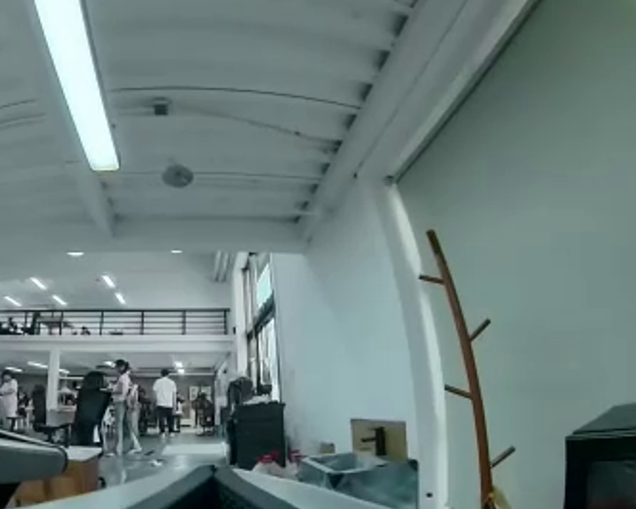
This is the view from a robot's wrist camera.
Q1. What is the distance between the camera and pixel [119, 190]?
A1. ~2.02 metres

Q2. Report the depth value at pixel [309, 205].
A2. ~2.80 metres

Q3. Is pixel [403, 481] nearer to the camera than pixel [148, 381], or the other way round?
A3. pixel [403, 481]

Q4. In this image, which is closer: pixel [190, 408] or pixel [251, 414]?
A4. pixel [251, 414]

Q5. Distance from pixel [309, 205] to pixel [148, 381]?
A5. ~3.20 metres

